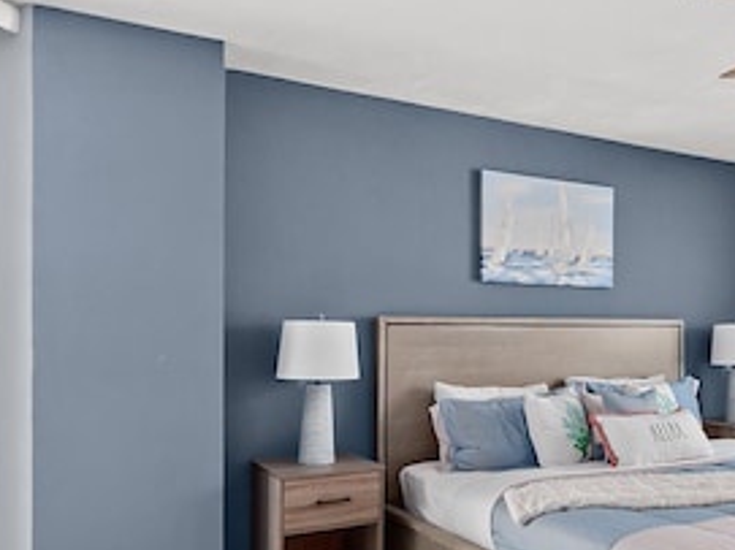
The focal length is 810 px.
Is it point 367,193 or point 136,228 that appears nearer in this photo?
point 136,228

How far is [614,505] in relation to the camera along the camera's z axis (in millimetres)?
2822

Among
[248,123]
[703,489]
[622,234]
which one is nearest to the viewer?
[703,489]

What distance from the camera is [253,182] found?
4183 mm

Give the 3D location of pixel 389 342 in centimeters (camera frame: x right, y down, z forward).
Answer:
(13, 36, 431)

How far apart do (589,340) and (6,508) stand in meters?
3.04

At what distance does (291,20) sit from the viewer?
137 inches

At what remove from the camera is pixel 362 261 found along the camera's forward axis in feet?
14.4

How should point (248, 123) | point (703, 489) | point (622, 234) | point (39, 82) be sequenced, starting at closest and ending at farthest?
point (703, 489)
point (39, 82)
point (248, 123)
point (622, 234)

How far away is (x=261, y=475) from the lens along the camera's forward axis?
382cm

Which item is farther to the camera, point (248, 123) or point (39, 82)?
point (248, 123)

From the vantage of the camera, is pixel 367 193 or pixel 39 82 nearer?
pixel 39 82

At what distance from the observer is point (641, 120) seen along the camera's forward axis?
456cm

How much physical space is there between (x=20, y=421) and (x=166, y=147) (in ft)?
3.92

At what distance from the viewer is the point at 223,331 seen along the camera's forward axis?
395cm

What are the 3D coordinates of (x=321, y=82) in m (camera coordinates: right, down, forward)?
(-0.18, -0.94, 4.29)

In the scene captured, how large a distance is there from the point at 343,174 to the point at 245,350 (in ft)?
3.35

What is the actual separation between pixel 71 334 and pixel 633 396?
2.65 metres

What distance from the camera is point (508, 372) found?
14.9ft

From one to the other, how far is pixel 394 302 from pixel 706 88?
196 cm

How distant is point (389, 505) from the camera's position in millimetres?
4142

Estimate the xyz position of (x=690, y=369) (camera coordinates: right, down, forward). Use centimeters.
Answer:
(222, 65, 526)

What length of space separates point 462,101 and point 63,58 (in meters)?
1.84
